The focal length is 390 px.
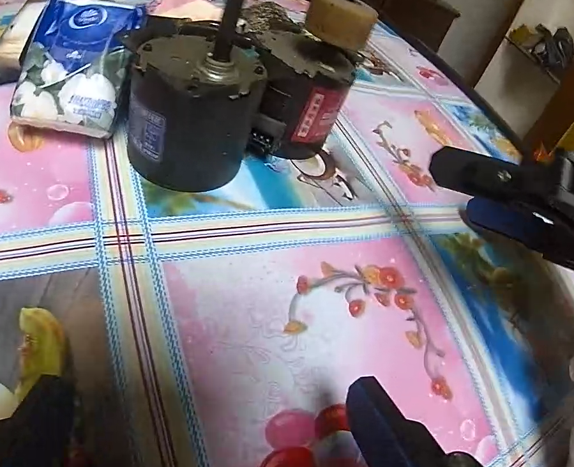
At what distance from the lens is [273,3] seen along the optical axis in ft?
0.806

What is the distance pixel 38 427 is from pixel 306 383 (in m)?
0.093

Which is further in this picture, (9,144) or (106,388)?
(9,144)

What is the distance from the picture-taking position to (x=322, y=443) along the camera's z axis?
0.407ft

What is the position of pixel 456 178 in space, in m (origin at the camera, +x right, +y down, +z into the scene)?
(0.076, -0.025, 0.164)

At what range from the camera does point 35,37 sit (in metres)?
0.151

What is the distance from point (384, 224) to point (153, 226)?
0.120 m

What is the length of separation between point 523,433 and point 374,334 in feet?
0.340

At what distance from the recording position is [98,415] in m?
0.103

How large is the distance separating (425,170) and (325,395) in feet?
0.618

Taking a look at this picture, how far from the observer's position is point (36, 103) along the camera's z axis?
151mm

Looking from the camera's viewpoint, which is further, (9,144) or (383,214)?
(383,214)

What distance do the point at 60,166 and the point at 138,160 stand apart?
0.039 m

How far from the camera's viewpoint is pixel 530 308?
0.720ft

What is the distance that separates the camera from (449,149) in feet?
0.551

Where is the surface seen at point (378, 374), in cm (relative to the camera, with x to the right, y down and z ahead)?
(3.9, 5.5, 15.0)

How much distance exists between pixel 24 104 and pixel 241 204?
0.117m

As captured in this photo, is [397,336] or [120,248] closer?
[120,248]

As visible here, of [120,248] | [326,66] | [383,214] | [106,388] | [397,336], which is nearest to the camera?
[106,388]

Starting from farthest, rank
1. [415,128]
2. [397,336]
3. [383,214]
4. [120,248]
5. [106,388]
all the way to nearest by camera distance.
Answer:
[415,128], [383,214], [397,336], [120,248], [106,388]

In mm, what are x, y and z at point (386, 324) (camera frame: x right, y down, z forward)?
(45, 39, 168)

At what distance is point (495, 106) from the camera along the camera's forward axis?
127.2 cm

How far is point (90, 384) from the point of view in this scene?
0.108m
